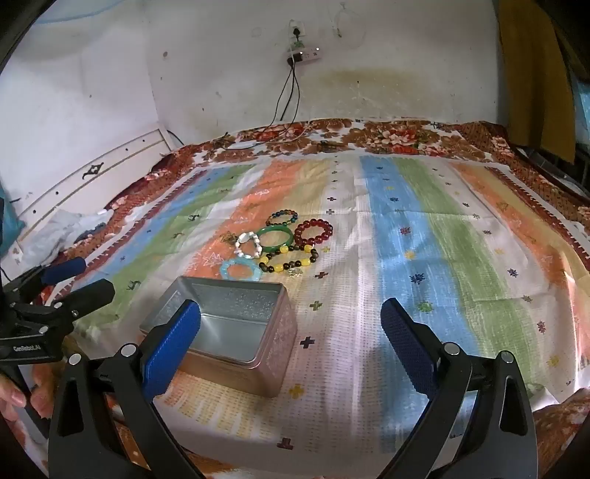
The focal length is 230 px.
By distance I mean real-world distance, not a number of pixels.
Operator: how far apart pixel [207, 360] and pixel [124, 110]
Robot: Pixel [207, 360] and pixel [124, 110] are 142.5 cm apart.
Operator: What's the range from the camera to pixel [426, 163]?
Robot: The z-distance from the camera to pixel [426, 163] is 64.6 cm.
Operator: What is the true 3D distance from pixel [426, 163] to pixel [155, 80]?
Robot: The actual distance between pixel [426, 163] and pixel [155, 80] is close to 158.9 cm.
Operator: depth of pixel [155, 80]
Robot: Seen from the camera, pixel [155, 80] lies at a depth of 97.7 cm.
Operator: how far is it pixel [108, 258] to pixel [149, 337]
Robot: Pixel [108, 258] and pixel [149, 337] sit about 55.6 cm from each other.
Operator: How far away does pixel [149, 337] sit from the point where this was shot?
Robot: Relative to the camera, pixel [149, 337] sits at a depth of 7.2 cm.
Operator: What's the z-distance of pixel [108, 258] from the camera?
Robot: Pixel [108, 258] is at a depth of 43.8 cm.
